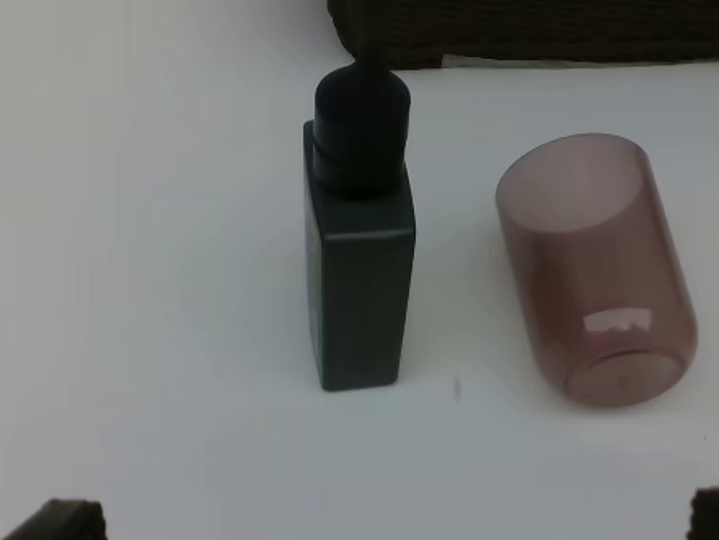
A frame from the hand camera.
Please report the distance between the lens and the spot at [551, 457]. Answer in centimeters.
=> 39.9 cm
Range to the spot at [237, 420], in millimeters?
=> 406 mm
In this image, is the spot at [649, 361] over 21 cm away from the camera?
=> Yes
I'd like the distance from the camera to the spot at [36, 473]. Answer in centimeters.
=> 38.9 cm
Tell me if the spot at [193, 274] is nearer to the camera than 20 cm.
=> No
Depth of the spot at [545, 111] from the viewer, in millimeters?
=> 525 mm
